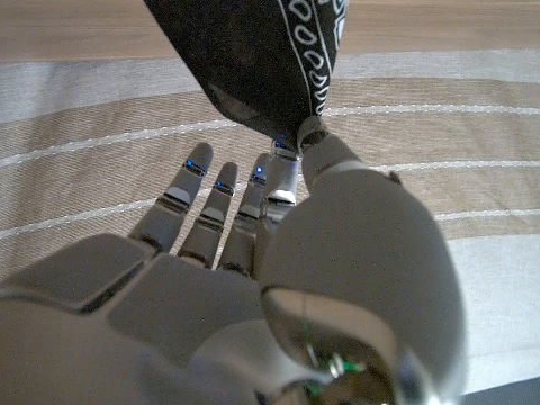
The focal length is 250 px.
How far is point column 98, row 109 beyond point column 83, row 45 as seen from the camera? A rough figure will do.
~7 cm.
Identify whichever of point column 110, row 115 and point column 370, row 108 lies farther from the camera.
Point column 370, row 108.
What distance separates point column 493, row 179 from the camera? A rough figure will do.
~59 cm.
